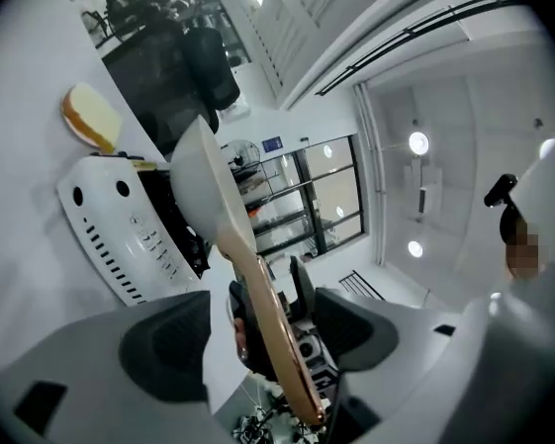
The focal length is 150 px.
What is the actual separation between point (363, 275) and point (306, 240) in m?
2.872

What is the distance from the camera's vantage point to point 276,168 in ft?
12.521

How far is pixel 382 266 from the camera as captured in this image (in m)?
5.272

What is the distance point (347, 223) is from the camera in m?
5.165

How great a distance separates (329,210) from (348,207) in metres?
0.798

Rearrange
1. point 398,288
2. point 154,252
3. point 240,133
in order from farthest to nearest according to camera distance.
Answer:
point 398,288, point 240,133, point 154,252

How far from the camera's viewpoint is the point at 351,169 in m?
4.473

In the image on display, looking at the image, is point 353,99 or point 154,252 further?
point 353,99

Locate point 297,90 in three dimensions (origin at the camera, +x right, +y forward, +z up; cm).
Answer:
(39.7, 218.5, 236.5)

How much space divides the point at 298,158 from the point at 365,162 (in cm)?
214.2

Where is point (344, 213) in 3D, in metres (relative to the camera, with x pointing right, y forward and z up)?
(2.313, 4.962, 0.304)

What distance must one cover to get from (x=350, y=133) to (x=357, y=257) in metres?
4.330

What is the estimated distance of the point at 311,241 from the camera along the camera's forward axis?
4.862 m

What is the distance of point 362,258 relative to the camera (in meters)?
5.503

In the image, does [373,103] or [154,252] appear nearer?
[154,252]

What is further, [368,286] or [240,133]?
[368,286]

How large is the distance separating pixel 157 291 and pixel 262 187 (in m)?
3.858

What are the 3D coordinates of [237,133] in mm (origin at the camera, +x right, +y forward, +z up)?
(-874, 3042, 2014)

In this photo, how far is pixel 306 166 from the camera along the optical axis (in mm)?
3969

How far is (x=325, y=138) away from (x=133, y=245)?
4455 mm

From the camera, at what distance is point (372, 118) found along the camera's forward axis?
3.226 meters

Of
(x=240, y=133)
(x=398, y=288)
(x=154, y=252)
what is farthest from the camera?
(x=398, y=288)

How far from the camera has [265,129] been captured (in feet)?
10.407
